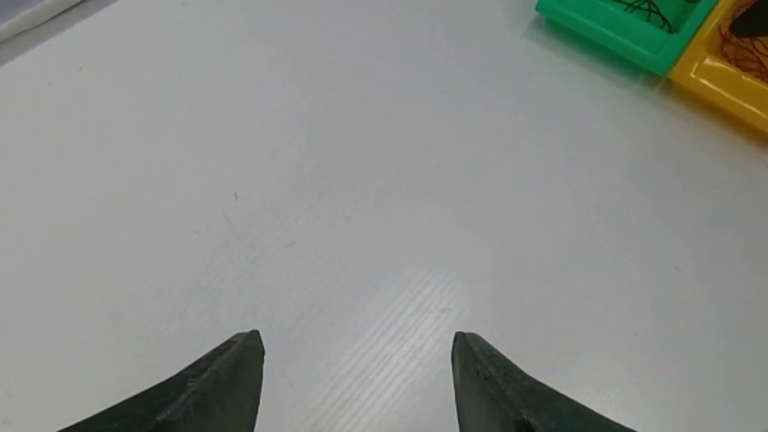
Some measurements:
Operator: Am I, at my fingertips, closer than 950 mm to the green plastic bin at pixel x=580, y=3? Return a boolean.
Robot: true
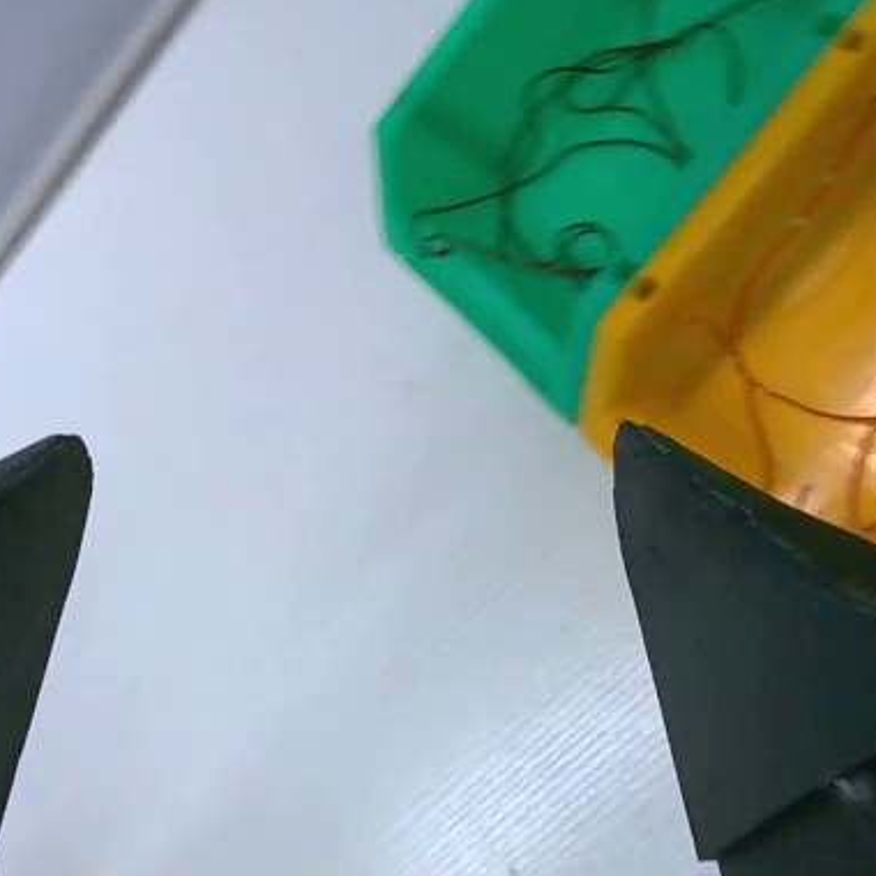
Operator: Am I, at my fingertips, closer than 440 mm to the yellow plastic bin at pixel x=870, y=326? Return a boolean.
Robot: true
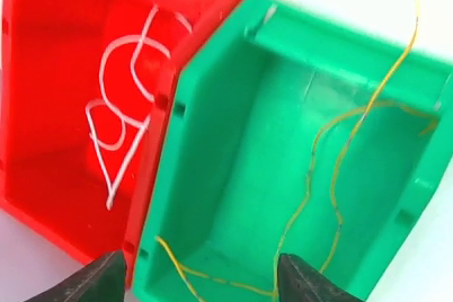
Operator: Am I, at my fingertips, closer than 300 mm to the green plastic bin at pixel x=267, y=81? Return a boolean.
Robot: true
